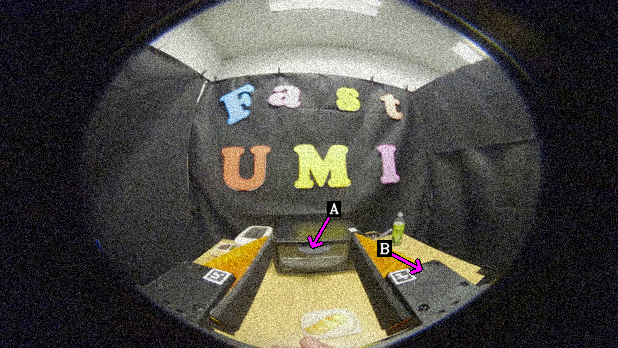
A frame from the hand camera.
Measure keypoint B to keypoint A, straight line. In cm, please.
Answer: 44.6
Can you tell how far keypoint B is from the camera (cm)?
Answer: 6.2
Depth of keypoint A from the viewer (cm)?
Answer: 46.4
